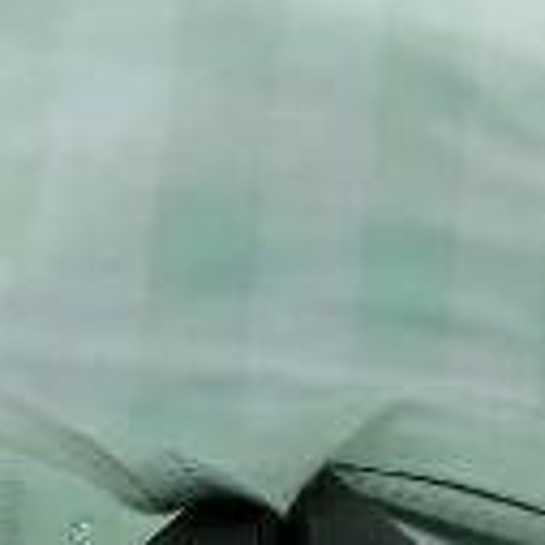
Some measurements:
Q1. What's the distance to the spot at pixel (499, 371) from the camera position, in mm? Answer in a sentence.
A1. Relative to the camera, the spot at pixel (499, 371) sits at a depth of 378 mm.

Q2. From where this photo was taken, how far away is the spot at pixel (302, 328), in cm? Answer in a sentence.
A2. The spot at pixel (302, 328) sits 36.1 cm from the camera.

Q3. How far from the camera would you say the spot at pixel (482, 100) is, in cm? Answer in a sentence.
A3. The z-distance from the camera to the spot at pixel (482, 100) is 39.4 cm.

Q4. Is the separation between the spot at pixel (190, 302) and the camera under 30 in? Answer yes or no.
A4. Yes

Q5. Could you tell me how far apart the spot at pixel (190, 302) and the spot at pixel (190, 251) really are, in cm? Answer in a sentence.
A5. The 3D distance between the spot at pixel (190, 302) and the spot at pixel (190, 251) comes to 1.8 cm.

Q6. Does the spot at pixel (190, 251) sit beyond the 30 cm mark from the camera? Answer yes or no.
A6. Yes

